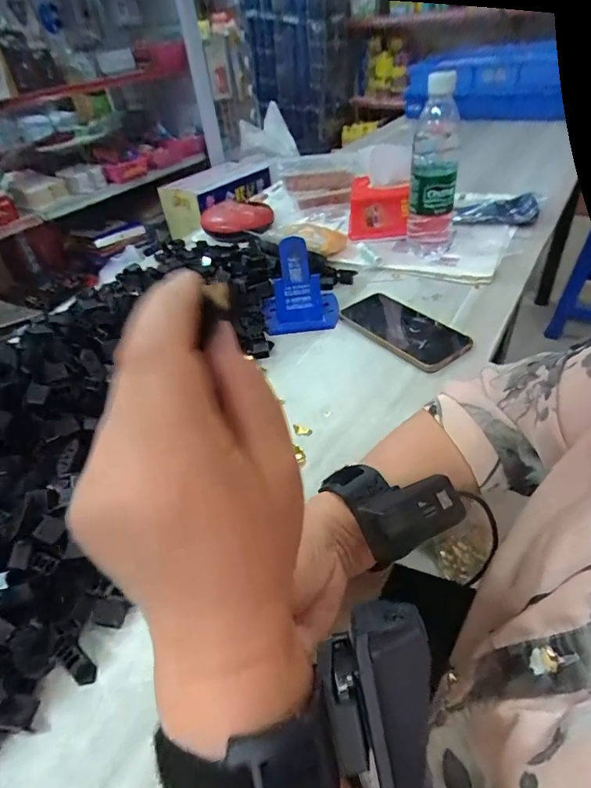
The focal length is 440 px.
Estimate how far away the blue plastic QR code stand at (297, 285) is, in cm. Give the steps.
Endpoints: (296, 236), (296, 333)
Real size ≈ 12.1 cm
Size in pixels = 333 - 236 = 97 px
Depth = focal length * real size / size in pixels = 440 * 12.1 / 97 = 54.9 cm
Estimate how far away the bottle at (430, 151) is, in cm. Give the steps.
Endpoints: (441, 70), (428, 255)
Real size ≈ 25.3 cm
Size in pixels = sqrt((441 - 428)^2 + (255 - 70)^2) = 185 px
Depth = focal length * real size / size in pixels = 440 * 25.3 / 185 = 60.2 cm
